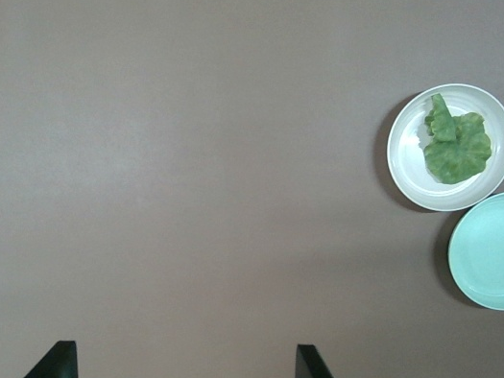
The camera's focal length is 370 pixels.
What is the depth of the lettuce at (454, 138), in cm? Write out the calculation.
True size ≈ 9.6 cm
Edges: (431, 138), (490, 140)
Apparent size = sqrt((490 - 431)^2 + (140 - 138)^2) = 59 px
Distance from the camera = focal length * true size / apparent size = 370 * 9.6 / 59 = 60.2 cm
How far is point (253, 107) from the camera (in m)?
0.61
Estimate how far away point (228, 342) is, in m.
0.66
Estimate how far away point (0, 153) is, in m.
0.63
